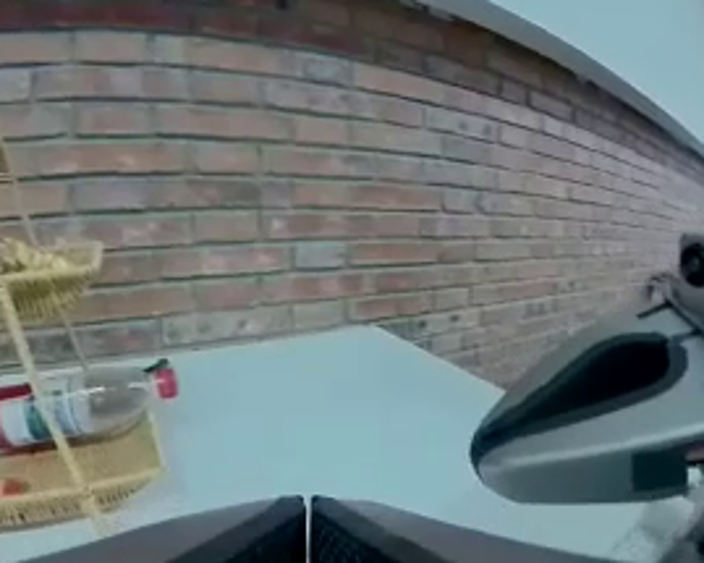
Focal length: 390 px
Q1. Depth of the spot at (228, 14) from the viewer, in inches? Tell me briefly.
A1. The camera sees the spot at (228, 14) at a depth of 22.0 inches.

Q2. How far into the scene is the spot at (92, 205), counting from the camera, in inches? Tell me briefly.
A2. The spot at (92, 205) is at a depth of 20.2 inches.

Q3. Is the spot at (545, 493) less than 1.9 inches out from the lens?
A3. no

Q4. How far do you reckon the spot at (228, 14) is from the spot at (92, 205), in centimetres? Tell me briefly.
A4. Straight-line distance, the spot at (228, 14) to the spot at (92, 205): 37.8 centimetres.

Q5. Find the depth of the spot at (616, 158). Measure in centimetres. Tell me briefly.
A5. From the viewpoint of this photo, the spot at (616, 158) is 126.0 centimetres away.

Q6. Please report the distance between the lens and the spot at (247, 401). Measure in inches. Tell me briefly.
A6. From the viewpoint of this photo, the spot at (247, 401) is 19.5 inches away.

